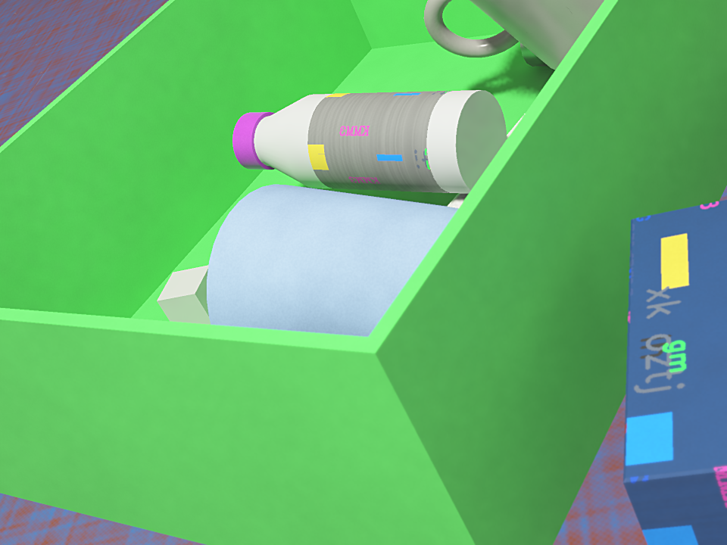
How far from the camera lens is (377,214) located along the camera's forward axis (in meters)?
0.43

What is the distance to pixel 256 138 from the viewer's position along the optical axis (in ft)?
1.89

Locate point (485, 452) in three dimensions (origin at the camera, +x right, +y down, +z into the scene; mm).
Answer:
(38, 55, 346)

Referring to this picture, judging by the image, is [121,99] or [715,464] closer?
[715,464]

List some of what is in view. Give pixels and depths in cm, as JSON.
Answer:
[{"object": "bottle", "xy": [377, 140], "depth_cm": 51.9}]

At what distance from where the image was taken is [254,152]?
57.8 centimetres

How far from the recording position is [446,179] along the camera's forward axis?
0.51 m

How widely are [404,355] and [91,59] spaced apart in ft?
2.58

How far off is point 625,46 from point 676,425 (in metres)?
0.17

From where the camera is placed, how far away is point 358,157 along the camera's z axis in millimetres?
528

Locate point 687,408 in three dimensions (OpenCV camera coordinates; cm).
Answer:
(8.8, 3.7, 30.5)

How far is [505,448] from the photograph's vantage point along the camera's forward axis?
0.36 meters

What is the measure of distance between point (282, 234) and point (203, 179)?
22.1 cm

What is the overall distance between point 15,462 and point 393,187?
0.21 m

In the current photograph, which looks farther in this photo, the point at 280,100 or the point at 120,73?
the point at 280,100

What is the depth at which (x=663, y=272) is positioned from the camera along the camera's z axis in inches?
13.93

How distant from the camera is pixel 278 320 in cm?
44.0

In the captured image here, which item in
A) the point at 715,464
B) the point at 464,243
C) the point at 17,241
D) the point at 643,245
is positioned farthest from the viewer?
the point at 17,241
